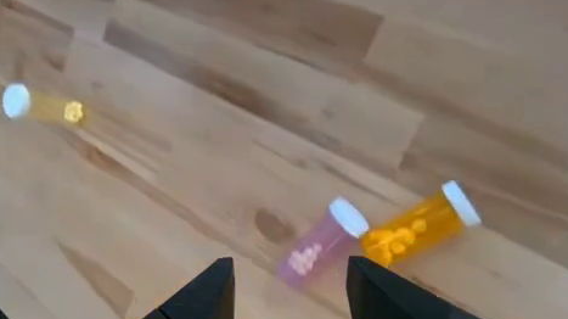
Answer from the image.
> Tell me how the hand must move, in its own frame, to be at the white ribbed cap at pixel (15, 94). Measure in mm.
left: 206; up: 28; forward: 226
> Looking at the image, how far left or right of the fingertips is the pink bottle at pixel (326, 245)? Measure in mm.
right: 33
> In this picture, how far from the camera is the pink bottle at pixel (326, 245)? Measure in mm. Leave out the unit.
261
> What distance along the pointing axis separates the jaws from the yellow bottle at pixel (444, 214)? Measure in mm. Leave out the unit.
108
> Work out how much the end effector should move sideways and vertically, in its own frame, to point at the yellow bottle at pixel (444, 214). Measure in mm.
right: 92; down: 27
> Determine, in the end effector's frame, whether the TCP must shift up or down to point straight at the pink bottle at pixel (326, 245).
down
